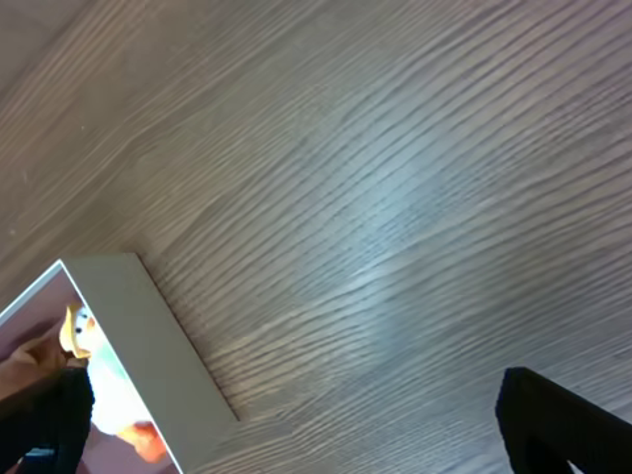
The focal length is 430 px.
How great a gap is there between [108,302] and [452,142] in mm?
299

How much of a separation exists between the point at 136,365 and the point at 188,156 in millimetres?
191

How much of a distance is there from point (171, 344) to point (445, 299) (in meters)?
0.234

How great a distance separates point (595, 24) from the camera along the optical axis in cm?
30.2

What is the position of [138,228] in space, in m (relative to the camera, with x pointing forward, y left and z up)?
(0.410, 0.175, 0.008)

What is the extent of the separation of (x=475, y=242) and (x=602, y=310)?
92mm

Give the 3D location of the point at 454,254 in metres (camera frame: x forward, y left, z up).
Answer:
(0.330, -0.104, -0.013)

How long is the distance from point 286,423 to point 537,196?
0.271m

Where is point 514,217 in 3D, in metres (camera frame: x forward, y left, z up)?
(0.318, -0.143, 0.014)

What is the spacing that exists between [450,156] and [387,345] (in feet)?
0.510

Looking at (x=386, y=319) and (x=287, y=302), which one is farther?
(x=287, y=302)

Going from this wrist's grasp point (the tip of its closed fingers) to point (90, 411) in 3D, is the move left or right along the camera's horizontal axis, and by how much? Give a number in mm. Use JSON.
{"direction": "left", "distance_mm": 46}

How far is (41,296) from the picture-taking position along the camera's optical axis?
357mm

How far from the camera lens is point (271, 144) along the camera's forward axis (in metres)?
0.370

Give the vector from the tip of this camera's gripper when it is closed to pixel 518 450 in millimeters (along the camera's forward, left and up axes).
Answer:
(-6, -47, -9)

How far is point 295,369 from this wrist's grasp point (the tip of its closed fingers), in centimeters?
28.4

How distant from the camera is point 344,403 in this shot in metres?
0.356

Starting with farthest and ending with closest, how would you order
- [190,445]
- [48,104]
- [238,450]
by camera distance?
[48,104], [238,450], [190,445]

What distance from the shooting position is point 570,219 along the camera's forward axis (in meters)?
0.308

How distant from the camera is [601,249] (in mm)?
304

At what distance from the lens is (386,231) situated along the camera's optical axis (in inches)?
13.55

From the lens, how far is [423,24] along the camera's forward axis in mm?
334

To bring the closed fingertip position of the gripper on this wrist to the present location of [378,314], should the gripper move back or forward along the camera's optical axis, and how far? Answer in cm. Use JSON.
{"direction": "forward", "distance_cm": 25.2}

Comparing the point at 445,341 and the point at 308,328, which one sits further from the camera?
the point at 308,328

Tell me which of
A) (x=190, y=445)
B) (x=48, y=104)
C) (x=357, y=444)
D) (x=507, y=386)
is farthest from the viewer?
(x=48, y=104)

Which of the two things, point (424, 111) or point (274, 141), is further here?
point (274, 141)

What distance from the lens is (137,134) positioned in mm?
409
